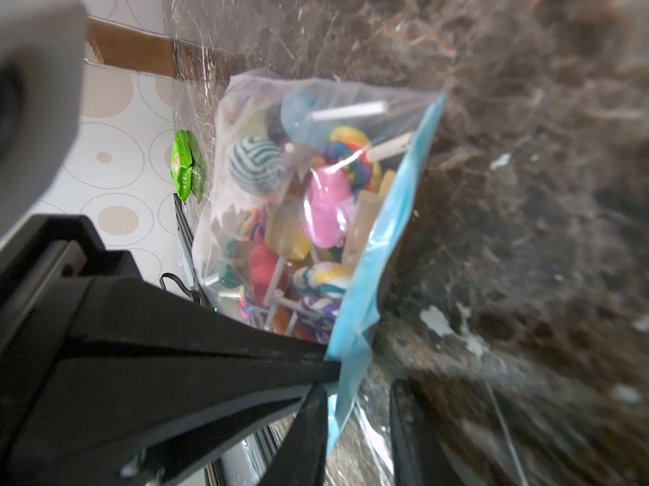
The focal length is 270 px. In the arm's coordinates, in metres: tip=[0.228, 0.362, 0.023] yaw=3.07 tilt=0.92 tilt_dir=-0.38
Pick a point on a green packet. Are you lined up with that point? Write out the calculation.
Green packet: at (182, 156)
Where the gripper would land, going straight down: (385, 380)
Offset right in the picture ≈ -0.348 m
Offset up in the picture ≈ 0.091 m
Picture right, in the arm's axes = (cos(yaw), sin(yaw)) = (cos(3.07), sin(3.07)) = (-0.997, 0.072)
Picture up, in the arm's axes = (-sin(yaw), cos(yaw)) = (-0.072, -0.997)
Move = offset right × picture right + offset up × picture up = -0.348 × (-0.997, 0.072) + 0.091 × (-0.072, -0.997) = (0.340, -0.116) m
New position = tip + move = (0.228, 0.362) + (0.340, -0.116) = (0.568, 0.246) m
Distance to move = √(0.340² + (-0.116)²) = 0.359 m
Lined up (within 0.02 m)? 0.359 ≥ 0.02, so no
